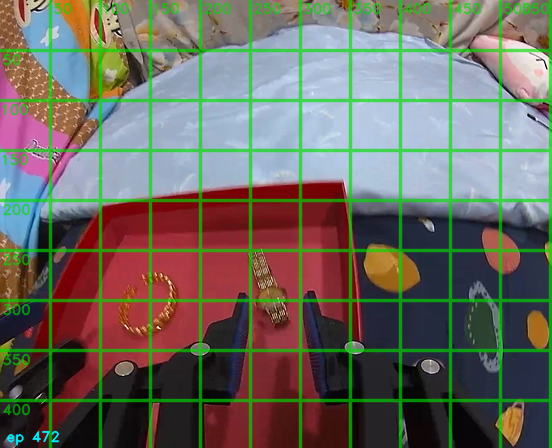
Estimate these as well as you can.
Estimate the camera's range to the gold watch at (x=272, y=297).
16.9 centimeters.
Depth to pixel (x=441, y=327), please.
13.7 centimeters.
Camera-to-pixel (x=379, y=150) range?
23.1 centimeters.
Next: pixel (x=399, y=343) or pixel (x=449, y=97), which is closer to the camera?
Pixel (x=399, y=343).
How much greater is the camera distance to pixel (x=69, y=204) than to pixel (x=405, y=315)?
12.9 centimeters.
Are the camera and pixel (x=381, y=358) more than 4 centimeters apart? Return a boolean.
True
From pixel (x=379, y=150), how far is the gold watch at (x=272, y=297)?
17.4 centimeters.
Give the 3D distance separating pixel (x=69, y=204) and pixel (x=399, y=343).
42.3 centimeters.
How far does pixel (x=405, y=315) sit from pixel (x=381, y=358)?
10.3 centimeters.
